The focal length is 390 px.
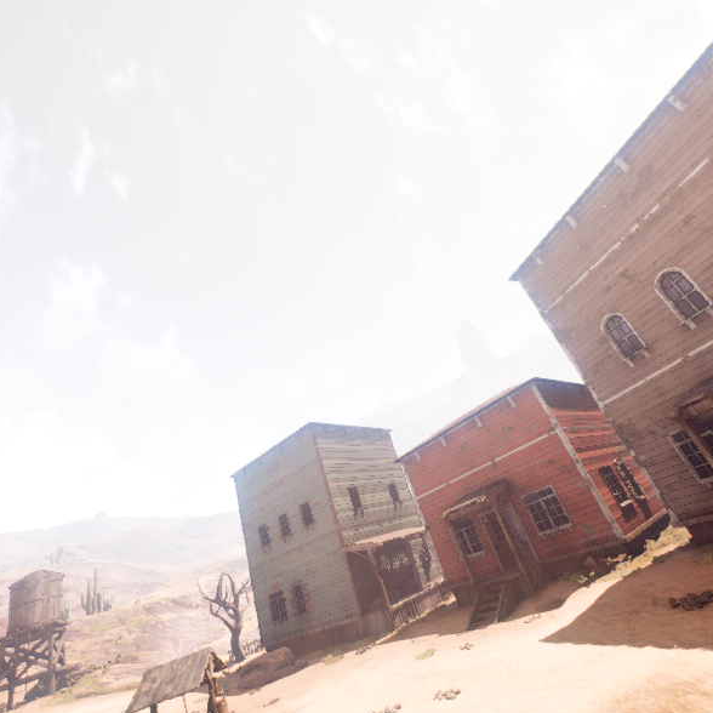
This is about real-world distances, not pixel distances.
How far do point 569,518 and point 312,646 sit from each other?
1499cm

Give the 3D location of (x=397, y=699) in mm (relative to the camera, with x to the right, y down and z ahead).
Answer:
(924, 7750, 8469)

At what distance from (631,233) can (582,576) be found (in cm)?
1066

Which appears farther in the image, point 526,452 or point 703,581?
point 526,452

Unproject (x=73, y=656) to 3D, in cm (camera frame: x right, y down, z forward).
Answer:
(-2272, 2422, 3083)

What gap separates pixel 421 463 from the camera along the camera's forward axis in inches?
754

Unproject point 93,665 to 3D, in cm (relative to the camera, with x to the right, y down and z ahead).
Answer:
(-2017, 2384, 2946)

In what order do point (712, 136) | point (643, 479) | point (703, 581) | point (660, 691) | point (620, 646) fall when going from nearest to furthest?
point (660, 691) → point (620, 646) → point (703, 581) → point (712, 136) → point (643, 479)

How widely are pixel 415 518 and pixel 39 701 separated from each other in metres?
22.6

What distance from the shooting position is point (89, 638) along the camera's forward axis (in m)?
33.9

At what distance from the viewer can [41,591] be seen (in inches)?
917

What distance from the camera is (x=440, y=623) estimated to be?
1487 cm

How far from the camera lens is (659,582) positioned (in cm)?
925

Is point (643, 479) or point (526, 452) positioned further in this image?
point (643, 479)

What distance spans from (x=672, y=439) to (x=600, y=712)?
29.4 ft

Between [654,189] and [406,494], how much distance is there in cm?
2142

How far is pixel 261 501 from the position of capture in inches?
963

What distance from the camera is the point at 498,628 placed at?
11226 millimetres

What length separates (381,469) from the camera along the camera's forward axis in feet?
84.4

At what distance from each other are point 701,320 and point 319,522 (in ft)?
61.0

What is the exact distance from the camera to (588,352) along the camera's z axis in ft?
44.5

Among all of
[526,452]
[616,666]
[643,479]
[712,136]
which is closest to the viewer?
[616,666]

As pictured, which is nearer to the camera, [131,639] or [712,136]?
[712,136]
